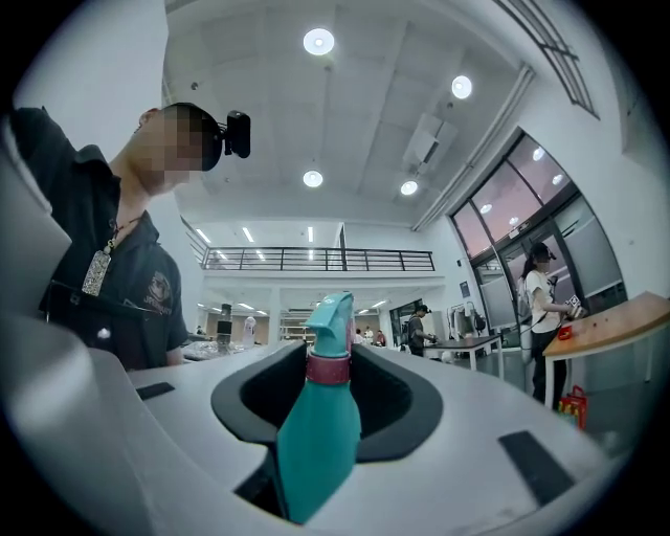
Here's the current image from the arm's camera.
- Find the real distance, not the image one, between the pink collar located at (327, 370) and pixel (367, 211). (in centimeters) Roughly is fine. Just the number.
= 523
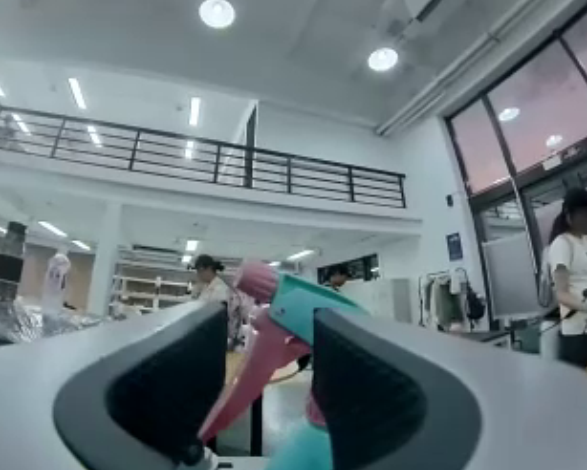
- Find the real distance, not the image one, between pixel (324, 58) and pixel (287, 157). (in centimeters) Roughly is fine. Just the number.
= 177
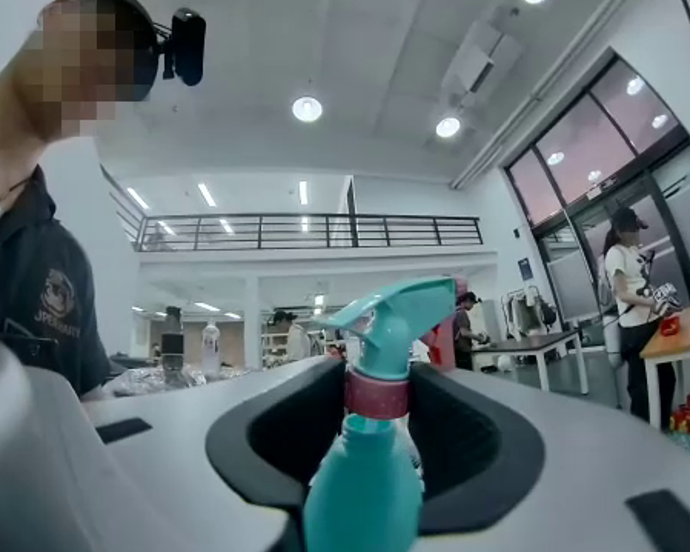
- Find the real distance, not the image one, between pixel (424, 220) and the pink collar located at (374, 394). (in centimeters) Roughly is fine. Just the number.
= 489
